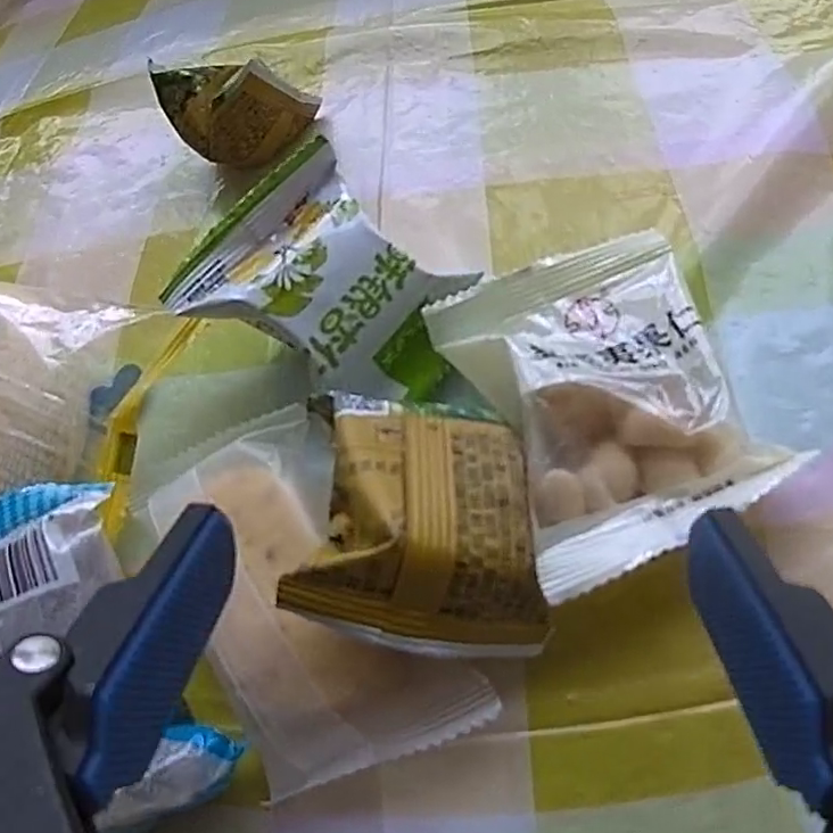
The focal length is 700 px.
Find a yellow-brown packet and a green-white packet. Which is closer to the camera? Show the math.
Yellow-brown packet: pixel (423, 563), depth ≈ 11.3 cm
Green-white packet: pixel (296, 260), depth ≈ 15.6 cm
Compare the depths: 11.3 < 15.6
Closer: yellow-brown packet
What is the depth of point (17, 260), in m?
0.22
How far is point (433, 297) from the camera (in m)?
0.17
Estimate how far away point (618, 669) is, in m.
0.13
